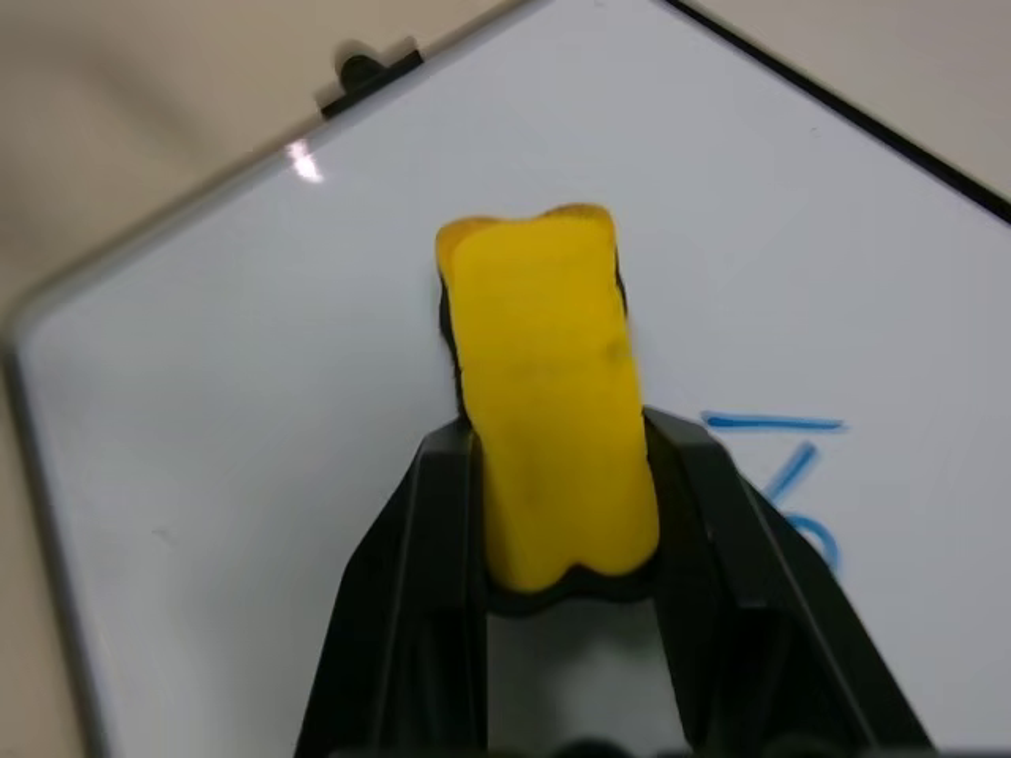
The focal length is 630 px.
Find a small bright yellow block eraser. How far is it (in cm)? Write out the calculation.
Pixel: (553, 403)
Opposite edges: (466, 410), (636, 382)
Span in pixels = sqrt((636 - 466)^2 + (410 - 382)^2) = 172 px
Real span: about 2.6 cm
Depth = focal length * real span / span in pixels = 630 * 2.6 / 172 = 9.5 cm
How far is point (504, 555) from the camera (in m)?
0.09
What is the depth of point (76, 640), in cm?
11.3
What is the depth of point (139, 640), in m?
0.11
